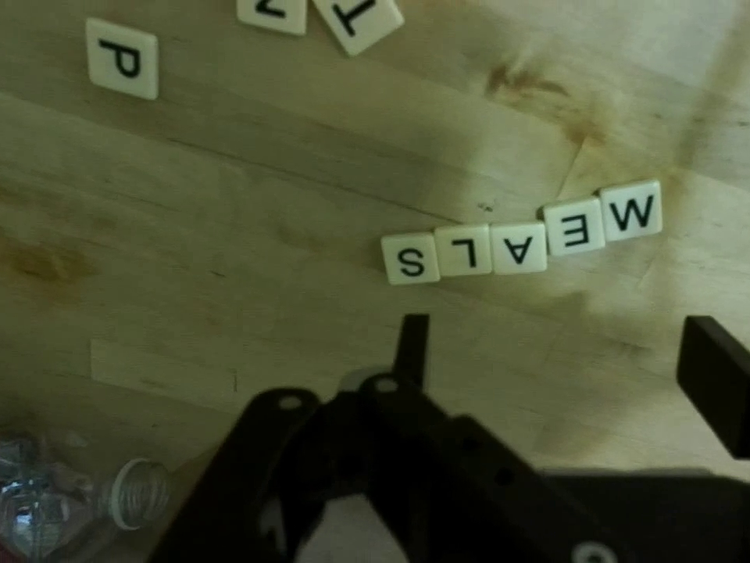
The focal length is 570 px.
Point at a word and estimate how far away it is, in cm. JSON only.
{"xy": [503, 249], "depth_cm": 19.6}
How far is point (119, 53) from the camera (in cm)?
16.5
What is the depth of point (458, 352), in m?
0.227
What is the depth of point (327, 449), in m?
0.111
